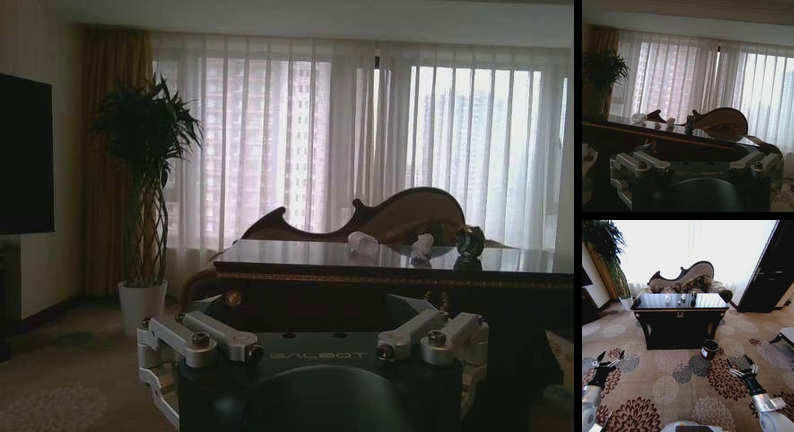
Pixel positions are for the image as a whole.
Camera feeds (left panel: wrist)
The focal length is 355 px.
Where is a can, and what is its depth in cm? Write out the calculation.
Location: (469, 240)
Opposite edges: (457, 241), (484, 241)
Size in pixels = 484 - 457 = 27 px
True size: about 8.4 cm
Distance from the camera = focal length * true size / size in pixels = 355 * 8.4 / 27 = 110.4 cm
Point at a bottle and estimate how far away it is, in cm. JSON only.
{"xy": [363, 242], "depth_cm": 106.5}
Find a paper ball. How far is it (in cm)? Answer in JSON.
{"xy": [422, 244], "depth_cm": 114.0}
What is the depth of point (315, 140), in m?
3.132
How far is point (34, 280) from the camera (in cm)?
248.5
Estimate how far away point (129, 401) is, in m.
1.676
